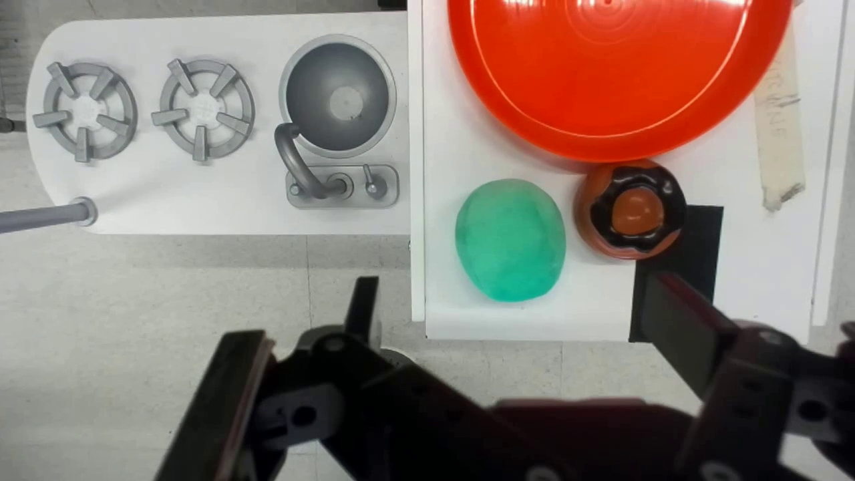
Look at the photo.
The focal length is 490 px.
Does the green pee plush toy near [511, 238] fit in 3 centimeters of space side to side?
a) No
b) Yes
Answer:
a) No
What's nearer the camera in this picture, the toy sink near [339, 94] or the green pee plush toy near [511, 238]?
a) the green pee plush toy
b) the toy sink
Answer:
a) the green pee plush toy
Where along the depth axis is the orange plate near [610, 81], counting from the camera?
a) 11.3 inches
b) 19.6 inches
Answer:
a) 11.3 inches
